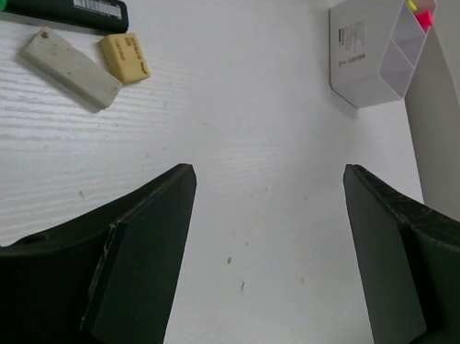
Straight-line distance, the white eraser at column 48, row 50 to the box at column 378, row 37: 38.1 centimeters.
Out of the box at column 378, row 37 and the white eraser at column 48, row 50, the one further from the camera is the box.
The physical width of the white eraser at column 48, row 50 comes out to 2.2 centimeters.
